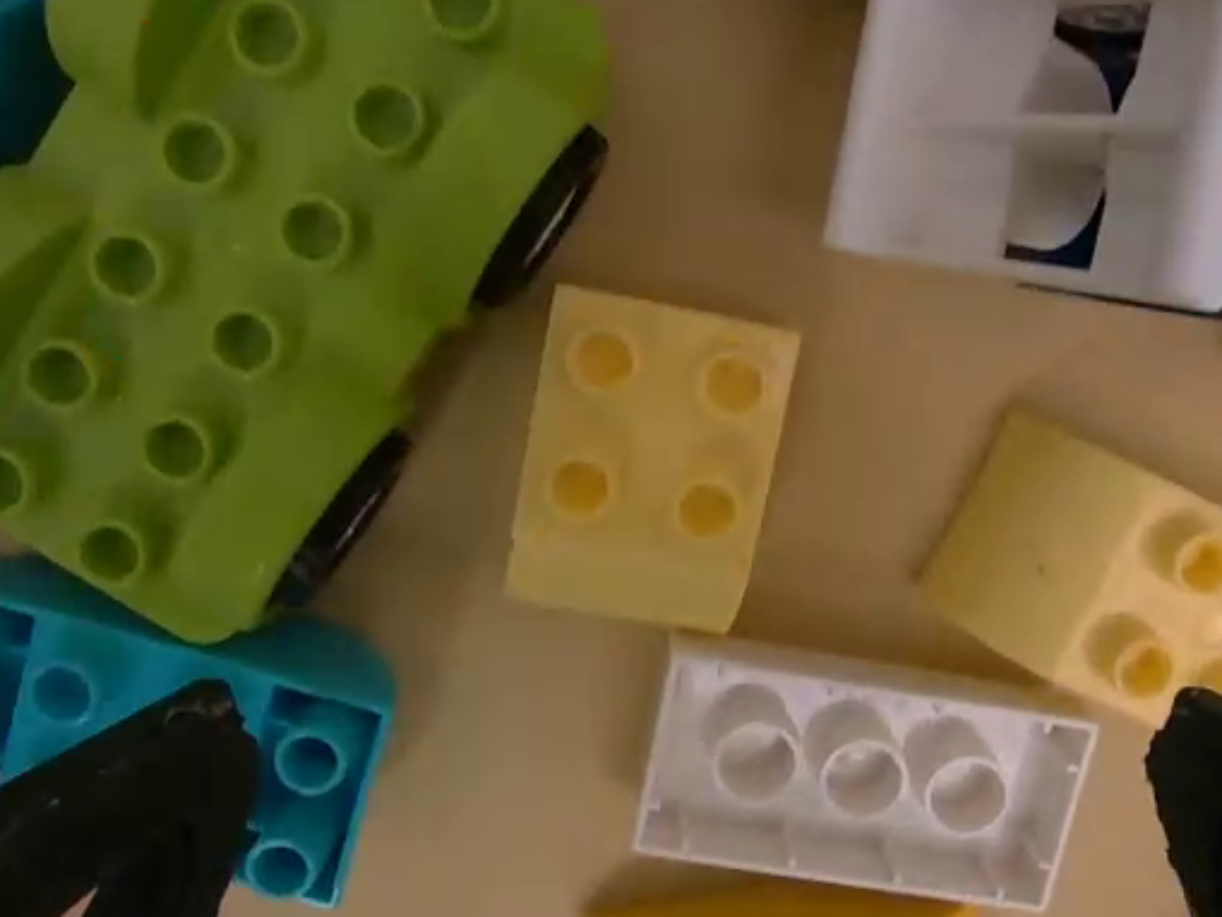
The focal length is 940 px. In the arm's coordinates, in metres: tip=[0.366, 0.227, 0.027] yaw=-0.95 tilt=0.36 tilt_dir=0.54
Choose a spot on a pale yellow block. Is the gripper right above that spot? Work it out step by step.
Pale yellow block: pixel (656, 457)
Going straight down, the gripper lands at: (691, 624)
Error right in the picture ≈ -0.005 m
Error up in the picture ≈ 0.024 m
Picture right, in the arm's axes = (cos(yaw), sin(yaw)) = (cos(-0.95), sin(-0.95)) = (0.582, -0.813)
Picture up, in the arm's axes = (-sin(yaw), cos(yaw)) = (0.813, 0.582)
Move = error right · picture right + error up · picture up = -0.005 · (0.582, -0.813) + 0.024 · (0.813, 0.582) = (0.017, 0.018) m
New position = tip + move = (0.366, 0.227) + (0.017, 0.018) = (0.383, 0.245) m
Distance to move = √(0.017² + 0.018²) = 0.025 m
Lined up (within 0.02 m)? 0.025 ≥ 0.02, so no
